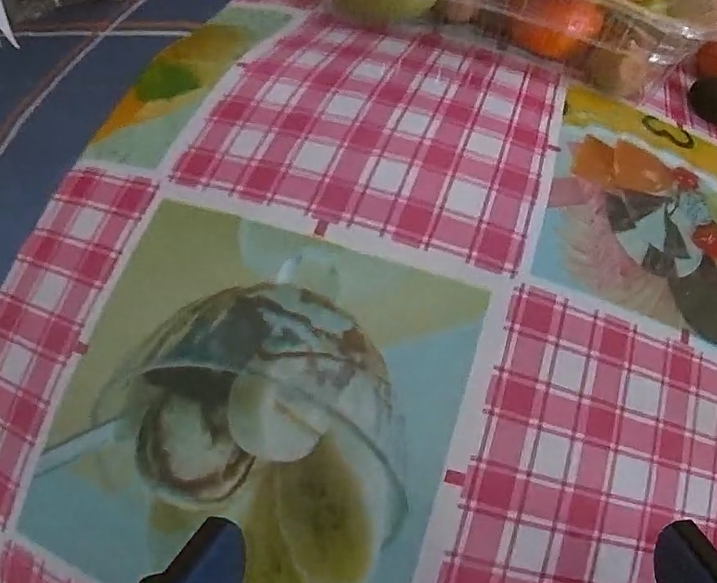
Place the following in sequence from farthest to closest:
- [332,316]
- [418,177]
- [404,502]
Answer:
[418,177], [332,316], [404,502]

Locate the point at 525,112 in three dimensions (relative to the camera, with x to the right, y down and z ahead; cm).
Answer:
(6.2, -7.3, 18.2)

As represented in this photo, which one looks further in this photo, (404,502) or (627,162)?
(627,162)

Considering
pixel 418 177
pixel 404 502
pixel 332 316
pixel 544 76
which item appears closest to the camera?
pixel 404 502

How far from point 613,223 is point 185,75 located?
7.09 inches

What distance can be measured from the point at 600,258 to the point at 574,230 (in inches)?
0.51

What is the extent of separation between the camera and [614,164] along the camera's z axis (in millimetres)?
171

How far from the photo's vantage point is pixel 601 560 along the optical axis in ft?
0.353

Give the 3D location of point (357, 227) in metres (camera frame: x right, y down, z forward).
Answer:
(-0.001, -0.020, 0.154)

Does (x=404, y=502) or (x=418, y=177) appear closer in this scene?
(x=404, y=502)

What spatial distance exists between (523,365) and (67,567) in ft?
0.469

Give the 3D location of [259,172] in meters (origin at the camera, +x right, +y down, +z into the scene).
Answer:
(-0.034, -0.041, 0.164)

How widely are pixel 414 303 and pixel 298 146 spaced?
0.234ft

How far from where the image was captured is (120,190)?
0.164m

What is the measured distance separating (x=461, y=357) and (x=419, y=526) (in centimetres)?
4.8

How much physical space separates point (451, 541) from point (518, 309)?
0.069 meters

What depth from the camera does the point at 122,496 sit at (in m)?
0.116

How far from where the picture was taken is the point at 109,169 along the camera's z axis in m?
0.169

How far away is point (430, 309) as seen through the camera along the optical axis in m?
0.141

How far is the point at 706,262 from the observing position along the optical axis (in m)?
0.151

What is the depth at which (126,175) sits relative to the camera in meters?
0.167

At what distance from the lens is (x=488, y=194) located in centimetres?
16.0
